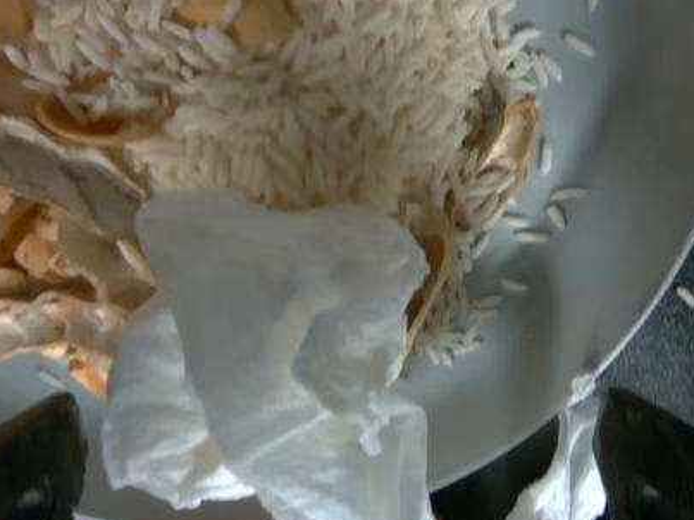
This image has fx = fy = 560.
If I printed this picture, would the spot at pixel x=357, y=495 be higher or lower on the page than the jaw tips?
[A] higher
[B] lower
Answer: B
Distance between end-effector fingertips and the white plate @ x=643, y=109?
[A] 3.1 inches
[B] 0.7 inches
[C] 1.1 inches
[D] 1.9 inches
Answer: A
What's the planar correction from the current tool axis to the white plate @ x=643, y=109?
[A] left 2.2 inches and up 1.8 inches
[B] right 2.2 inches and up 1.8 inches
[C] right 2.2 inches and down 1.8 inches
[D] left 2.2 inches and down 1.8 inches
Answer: B
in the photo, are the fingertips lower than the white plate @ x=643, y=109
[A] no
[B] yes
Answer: B
